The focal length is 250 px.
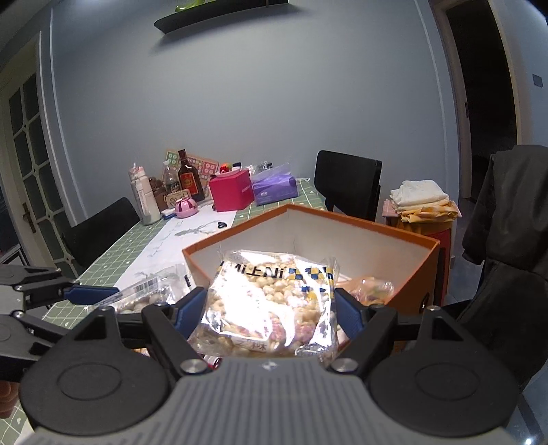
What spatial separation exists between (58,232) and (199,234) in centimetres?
147.5

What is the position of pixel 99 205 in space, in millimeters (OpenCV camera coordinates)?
(-970, -138, 1210)

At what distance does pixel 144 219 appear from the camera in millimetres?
981

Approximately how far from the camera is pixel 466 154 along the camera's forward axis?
6.871 feet

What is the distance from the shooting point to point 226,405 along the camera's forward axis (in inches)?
1.61

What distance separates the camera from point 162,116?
1.044 m

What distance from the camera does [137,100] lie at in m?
1.005

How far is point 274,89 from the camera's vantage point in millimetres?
1009

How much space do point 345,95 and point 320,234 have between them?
2.904 ft

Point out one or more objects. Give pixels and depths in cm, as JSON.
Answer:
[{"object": "box", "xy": [370, 288], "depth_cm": 29.3}]

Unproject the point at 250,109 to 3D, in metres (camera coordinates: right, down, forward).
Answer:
(-0.092, -0.534, 1.046)

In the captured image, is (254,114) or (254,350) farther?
(254,114)

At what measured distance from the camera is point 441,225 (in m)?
0.868

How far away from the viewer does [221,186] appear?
0.873 metres

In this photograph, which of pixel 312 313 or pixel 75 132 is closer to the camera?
pixel 312 313

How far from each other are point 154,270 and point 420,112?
4.350 feet

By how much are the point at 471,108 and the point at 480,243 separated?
249.4 centimetres

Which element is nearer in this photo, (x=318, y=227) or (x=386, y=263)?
(x=386, y=263)
